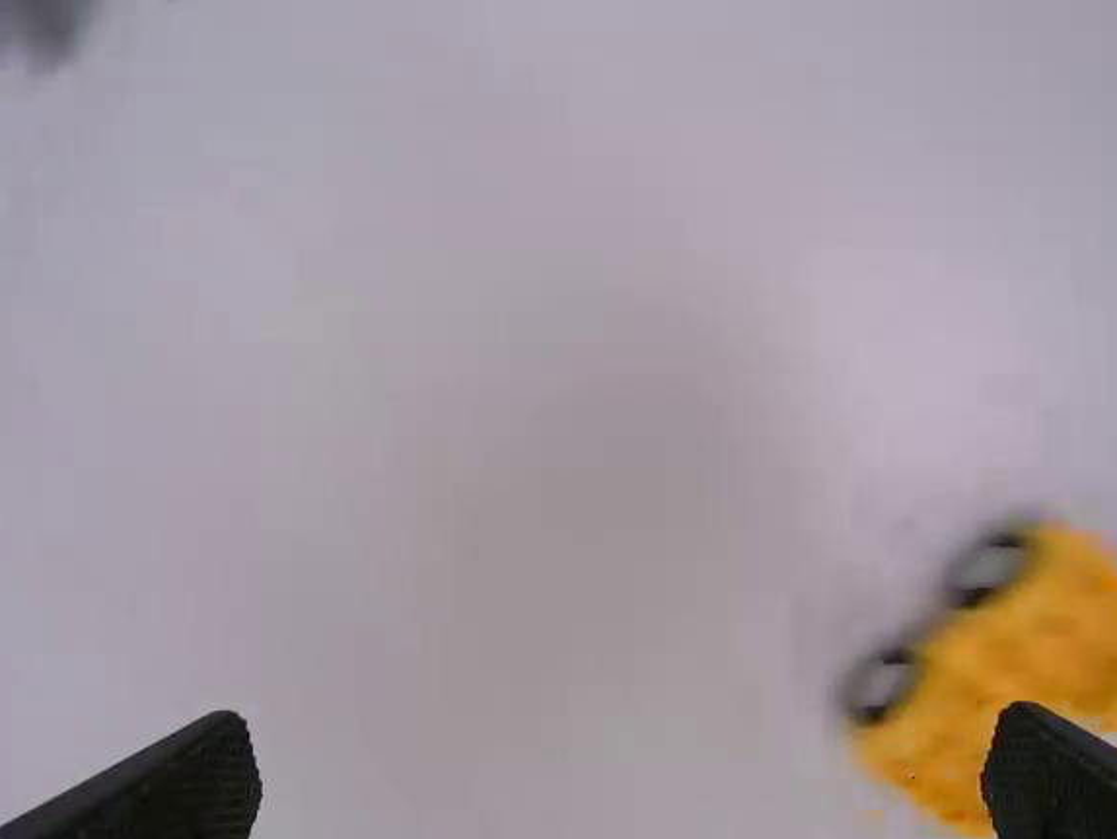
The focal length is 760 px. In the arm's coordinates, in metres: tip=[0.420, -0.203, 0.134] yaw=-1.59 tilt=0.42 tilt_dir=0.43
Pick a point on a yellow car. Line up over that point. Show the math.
Yellow car: pixel (1044, 672)
Spot straight below the gripper: (714, 540)
Error right in the picture ≈ 0.098 m
Error up in the picture ≈ -0.034 m
Picture right, in the arm's axes = (cos(yaw), sin(yaw)) = (cos(-1.59), sin(-1.59)) = (-0.019, -1.000)
Picture up, in the arm's axes = (-sin(yaw), cos(yaw)) = (1.000, -0.019)
Move = error right · picture right + error up · picture up = 0.098 · (-0.019, -1.000) + (-0.034) · (1.000, -0.019) = (-0.036, -0.097) m
New position = tip + move = (0.420, -0.203) + (-0.036, -0.097) = (0.384, -0.300) m
Distance to move = √((-0.036)² + (-0.097)²) = 0.103 m
Lined up already (within 0.02 m)? 0.103 ≥ 0.02, so no
